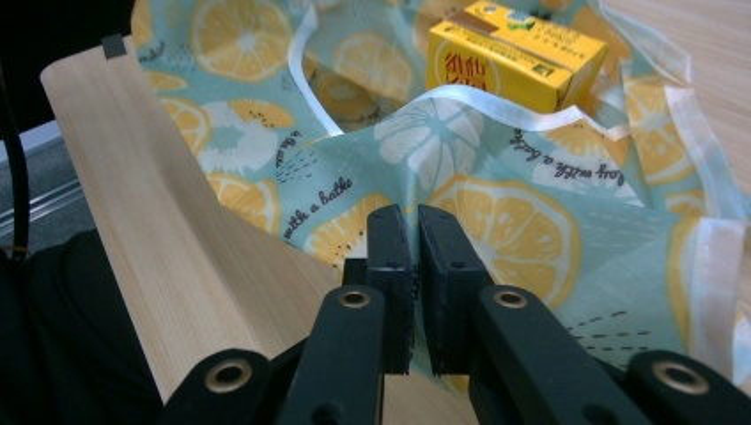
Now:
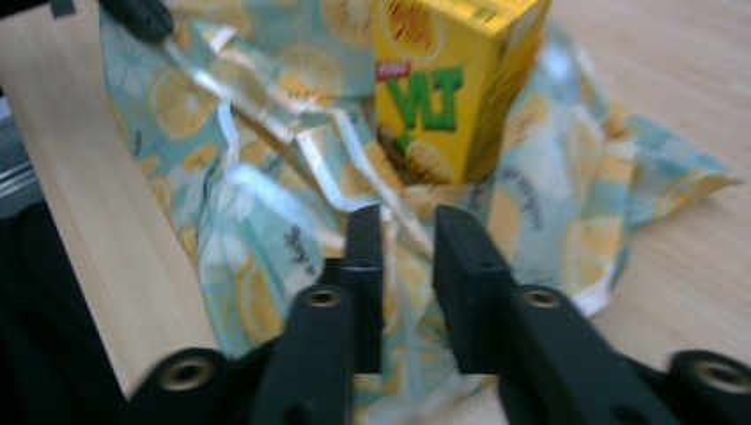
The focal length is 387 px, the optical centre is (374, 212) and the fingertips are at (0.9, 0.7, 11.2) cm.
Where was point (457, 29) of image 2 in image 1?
[517, 79]
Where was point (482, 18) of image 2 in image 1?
[541, 73]
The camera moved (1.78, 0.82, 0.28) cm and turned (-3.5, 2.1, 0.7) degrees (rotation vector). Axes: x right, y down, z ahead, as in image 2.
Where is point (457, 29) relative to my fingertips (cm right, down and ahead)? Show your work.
Same point in image 1: (517, 79)
Lens distortion: small
With the camera's turn undone = (517, 79) rotated by (3.5, -2.1, -0.7) degrees = (502, 52)
Disparity in x = 502 - 457 = 45 px
Pixels from centre = 502 - 374 = 128 px
Depth = (focal length * move right - pixels from centre * move ahead) / disparity = (387 * 1.78 - 128 * 0.28) / 45 = (688.86 - 35.84) / 45 = 653.02 / 45 = 14.5 cm
Right of the camera = (x - centre x) * depth / focal length = (457 - 374) * 14.5 / 387 = 3.1 cm
Down from the camera = (y - centre y) * depth / focal length = (29 - 212) * 14.5 / 387 = -6.9 cm
Offset = (right, down, depth) - fingertips = (3.1, -6.9, 14.5) - (0.9, 0.7, 11.2) = (2.2, -7.6, 3.3) cm
Between the fingers? no
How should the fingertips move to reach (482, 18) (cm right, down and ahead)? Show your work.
Same point in image 1: (541, 73)
Lens distortion: small
With the camera's turn undone = (541, 73) rotated by (3.5, -2.1, -0.7) degrees = (526, 46)
Disparity in x = 526 - 482 = 44 px
Pixels from centre = 526 - 374 = 152 px
Depth = (focal length * move right - pixels from centre * move ahead) / disparity = (387 * 1.78 - 152 * 0.28) / 44 = (688.86 - 42.56) / 44 = 646.3 / 44 = 14.7 cm
Right of the camera = (x - centre x) * depth / focal length = (482 - 374) * 14.7 / 387 = 4.1 cm
Down from the camera = (y - centre y) * depth / focal length = (18 - 212) * 14.7 / 387 = -7.4 cm
Offset = (right, down, depth) - fingertips = (4.1, -7.4, 14.7) - (0.9, 0.7, 11.2) = (3.2, -8.1, 3.5) cm
Between the fingers? no
